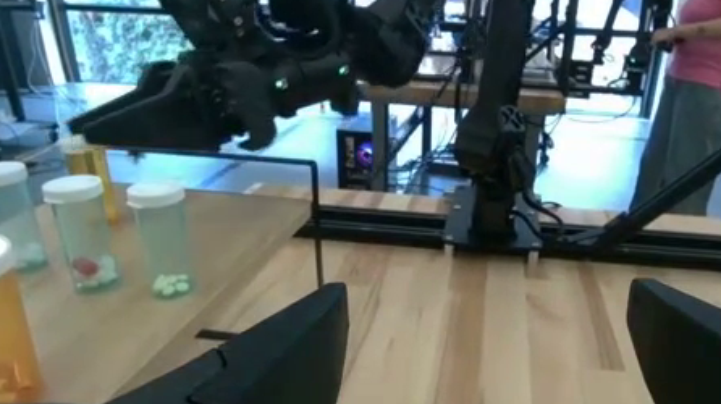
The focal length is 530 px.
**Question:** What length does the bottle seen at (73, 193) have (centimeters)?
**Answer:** 6.4 cm

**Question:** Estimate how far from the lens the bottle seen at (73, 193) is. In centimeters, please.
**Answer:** 26.8 cm

